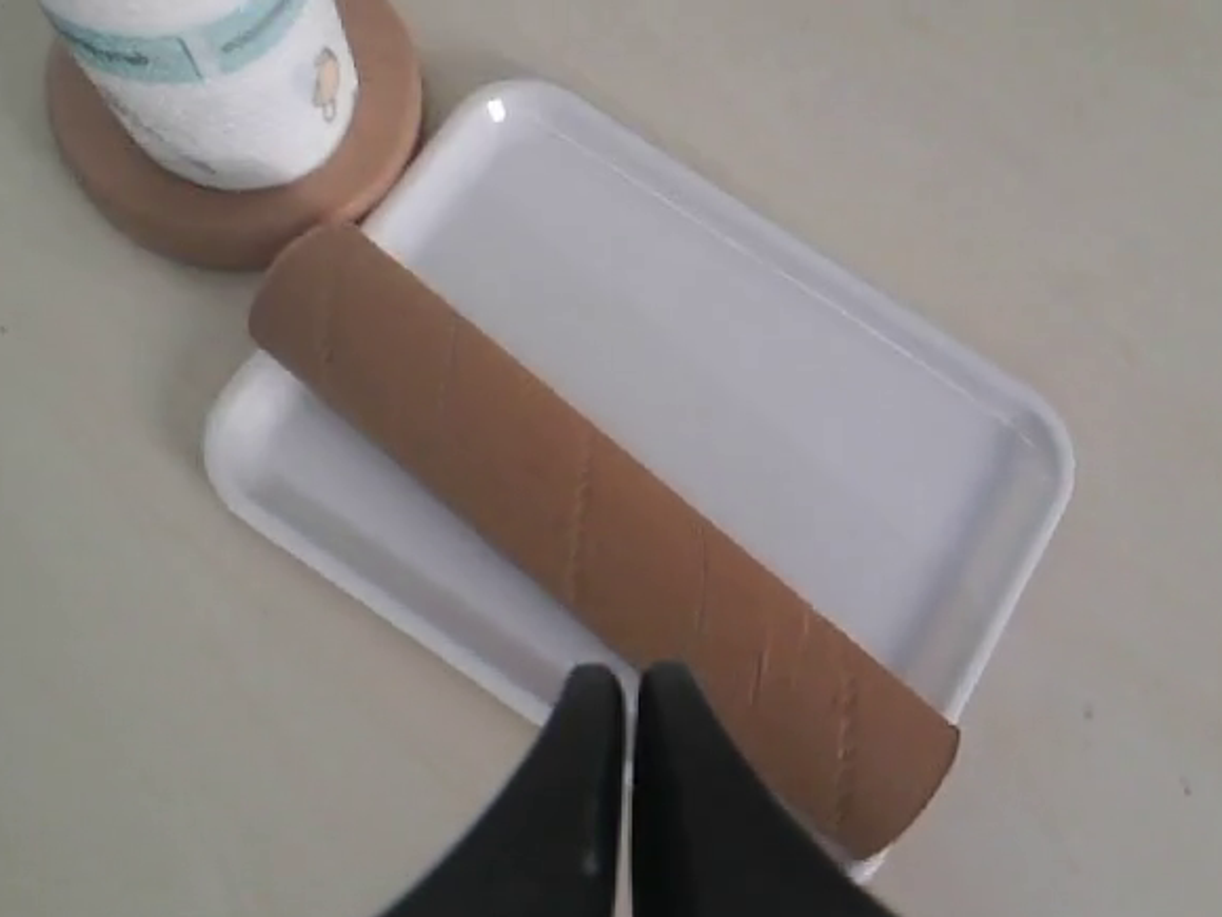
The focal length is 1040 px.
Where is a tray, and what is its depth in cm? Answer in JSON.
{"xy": [871, 458], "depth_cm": 38.3}
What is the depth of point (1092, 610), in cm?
37.6
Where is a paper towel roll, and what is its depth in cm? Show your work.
Position in the image: (234, 93)
Edge pixels: (102, 94), (355, 94)
Span in pixels = 355 - 102 = 253 px
Actual span: about 7.8 cm
Distance = focal length * actual span / span in pixels = 1040 * 7.8 / 253 = 32.1 cm
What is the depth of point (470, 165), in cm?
39.4
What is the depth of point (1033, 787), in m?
0.355
